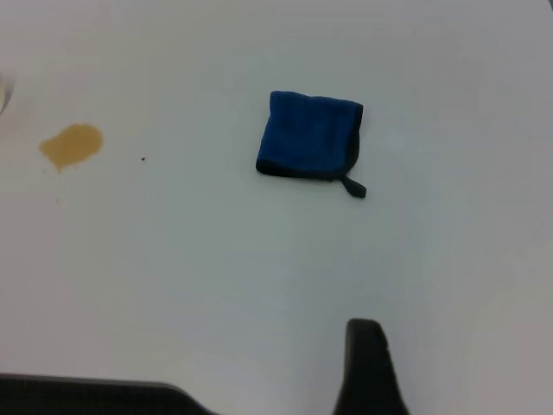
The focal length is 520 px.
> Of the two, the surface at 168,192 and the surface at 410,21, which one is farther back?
My answer is the surface at 410,21.
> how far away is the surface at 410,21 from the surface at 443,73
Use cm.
Close to 10.1 centimetres.
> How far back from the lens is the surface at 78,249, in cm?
Around 53.2 centimetres.
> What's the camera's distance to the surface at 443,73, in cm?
I'd estimate 65.4 centimetres.
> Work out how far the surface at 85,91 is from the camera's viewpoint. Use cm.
Around 64.7 centimetres.
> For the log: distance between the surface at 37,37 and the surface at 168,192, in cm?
Approximately 31.6 centimetres.
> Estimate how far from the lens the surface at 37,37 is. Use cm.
Around 69.9 centimetres.
